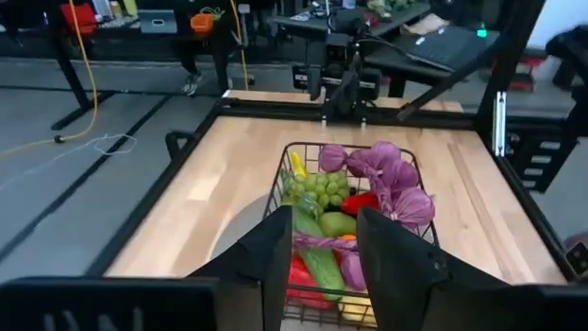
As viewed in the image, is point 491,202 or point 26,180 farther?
point 26,180

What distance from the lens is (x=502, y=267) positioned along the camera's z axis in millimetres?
469

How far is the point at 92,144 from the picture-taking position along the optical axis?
2.520 metres

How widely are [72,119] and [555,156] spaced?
3.489 meters

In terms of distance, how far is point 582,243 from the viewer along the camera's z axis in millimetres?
436

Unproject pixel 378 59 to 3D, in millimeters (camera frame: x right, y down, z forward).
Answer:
(298, -373, 1066)

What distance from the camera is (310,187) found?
1.559ft

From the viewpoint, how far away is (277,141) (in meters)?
0.780

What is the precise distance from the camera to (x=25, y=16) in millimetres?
2177

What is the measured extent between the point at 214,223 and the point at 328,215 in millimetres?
222

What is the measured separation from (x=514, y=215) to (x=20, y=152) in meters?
3.211

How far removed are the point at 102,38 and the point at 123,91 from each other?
119.9 cm

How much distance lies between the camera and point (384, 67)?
3.439 feet

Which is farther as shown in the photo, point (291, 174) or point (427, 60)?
point (427, 60)

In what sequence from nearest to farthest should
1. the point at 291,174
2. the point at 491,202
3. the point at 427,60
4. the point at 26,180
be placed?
the point at 291,174
the point at 491,202
the point at 427,60
the point at 26,180

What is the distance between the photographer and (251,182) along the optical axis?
0.651m

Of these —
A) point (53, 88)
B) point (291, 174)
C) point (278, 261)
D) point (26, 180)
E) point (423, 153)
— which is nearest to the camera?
point (278, 261)

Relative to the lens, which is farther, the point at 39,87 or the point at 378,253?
the point at 39,87

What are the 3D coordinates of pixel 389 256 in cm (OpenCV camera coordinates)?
(2.4, 2.2, 7.5)

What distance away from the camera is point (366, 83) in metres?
0.615

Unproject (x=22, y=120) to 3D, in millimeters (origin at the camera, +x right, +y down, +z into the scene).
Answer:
(-2556, -421, 2877)

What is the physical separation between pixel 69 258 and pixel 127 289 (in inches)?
79.25

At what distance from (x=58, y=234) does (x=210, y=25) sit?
1594 mm
